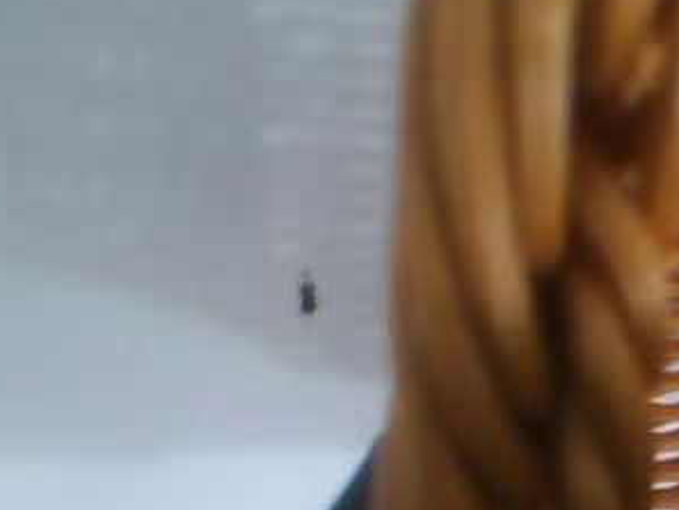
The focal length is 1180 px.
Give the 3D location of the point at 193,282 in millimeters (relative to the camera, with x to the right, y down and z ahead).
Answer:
(-24, 5, 201)

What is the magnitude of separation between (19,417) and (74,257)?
0.099 ft

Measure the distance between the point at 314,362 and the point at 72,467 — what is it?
45 millimetres

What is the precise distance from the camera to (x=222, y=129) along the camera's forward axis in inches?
7.56

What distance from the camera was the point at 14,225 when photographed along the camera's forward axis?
0.193m

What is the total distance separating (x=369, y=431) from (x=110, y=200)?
0.203ft

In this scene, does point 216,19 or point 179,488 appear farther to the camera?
point 179,488

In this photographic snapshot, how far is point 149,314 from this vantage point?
20.2 cm

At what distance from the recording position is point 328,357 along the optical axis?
21.0 centimetres

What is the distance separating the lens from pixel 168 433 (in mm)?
211

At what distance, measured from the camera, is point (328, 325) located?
208 millimetres

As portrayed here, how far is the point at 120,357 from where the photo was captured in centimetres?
20.4

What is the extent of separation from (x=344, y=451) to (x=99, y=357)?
0.047 m

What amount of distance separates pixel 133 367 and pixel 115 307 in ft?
0.037

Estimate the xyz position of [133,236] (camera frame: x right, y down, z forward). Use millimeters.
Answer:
(-33, -3, 197)

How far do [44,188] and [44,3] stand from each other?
1.13 inches

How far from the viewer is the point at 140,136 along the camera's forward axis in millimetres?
191

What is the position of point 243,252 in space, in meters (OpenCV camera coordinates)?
(-0.016, 0.000, 0.200)

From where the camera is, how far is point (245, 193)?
197mm
